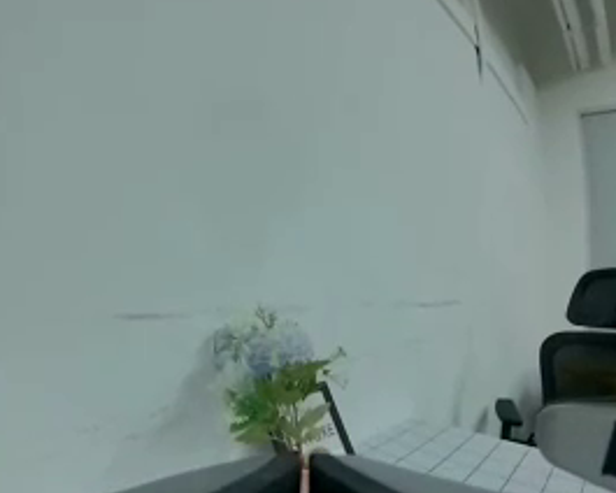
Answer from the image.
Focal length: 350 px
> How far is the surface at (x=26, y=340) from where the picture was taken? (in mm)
334 mm
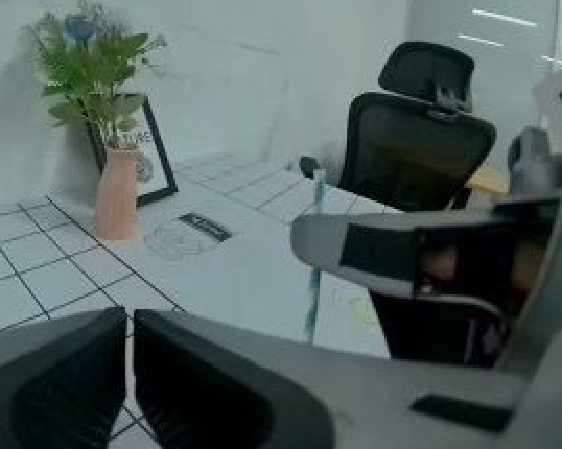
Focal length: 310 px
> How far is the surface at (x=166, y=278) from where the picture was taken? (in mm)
378 mm
